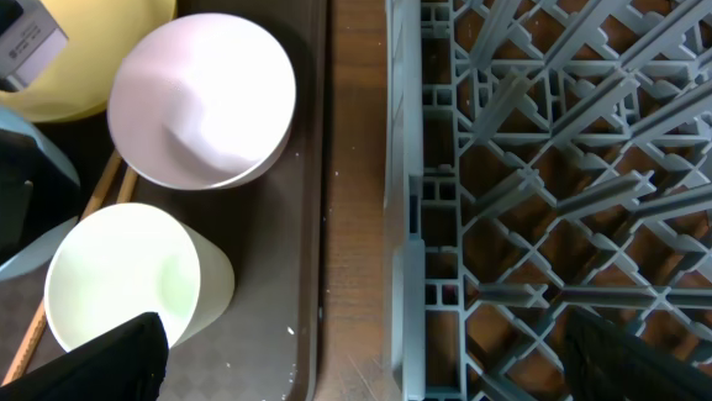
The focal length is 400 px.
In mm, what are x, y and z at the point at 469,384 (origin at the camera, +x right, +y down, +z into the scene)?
(68, 110, 239)

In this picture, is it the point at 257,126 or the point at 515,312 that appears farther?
the point at 257,126

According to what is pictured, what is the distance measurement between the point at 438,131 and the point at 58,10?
316 mm

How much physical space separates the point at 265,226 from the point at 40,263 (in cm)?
15.0

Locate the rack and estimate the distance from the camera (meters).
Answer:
(557, 164), 0.274 meters

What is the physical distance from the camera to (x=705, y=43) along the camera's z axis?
28.2cm

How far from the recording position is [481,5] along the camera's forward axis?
11.48 inches

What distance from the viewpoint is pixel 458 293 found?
0.809 feet

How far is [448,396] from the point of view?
0.776 feet

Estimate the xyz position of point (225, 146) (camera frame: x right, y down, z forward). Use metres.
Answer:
(-0.094, -0.039, 0.287)

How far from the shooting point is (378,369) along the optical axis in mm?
254

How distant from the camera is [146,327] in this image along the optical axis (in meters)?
0.088

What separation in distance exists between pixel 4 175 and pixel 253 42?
155mm

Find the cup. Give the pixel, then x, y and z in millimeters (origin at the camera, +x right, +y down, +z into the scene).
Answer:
[126,286], at (-129, 49, 223)

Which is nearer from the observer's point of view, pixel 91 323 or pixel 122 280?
pixel 91 323

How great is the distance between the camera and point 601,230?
26.4cm

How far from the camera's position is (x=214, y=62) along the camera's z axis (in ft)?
0.909

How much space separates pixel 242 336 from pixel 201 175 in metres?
0.112
